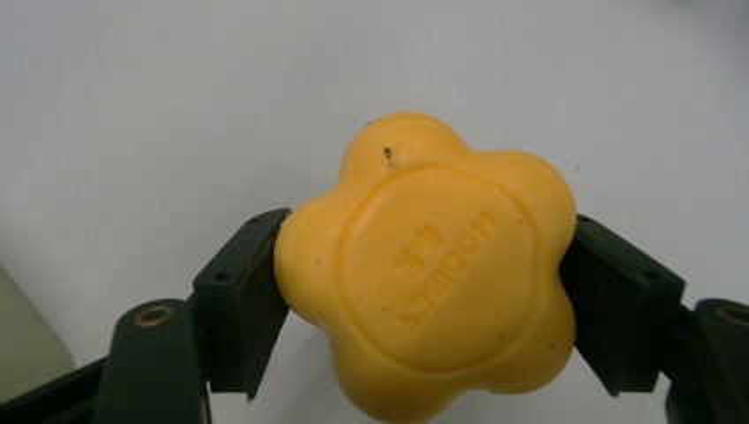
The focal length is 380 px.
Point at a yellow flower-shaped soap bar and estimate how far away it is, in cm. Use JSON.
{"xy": [419, 253], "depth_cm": 6.9}
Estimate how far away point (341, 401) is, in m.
0.14
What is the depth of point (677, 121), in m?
0.17
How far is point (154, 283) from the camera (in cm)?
15.1
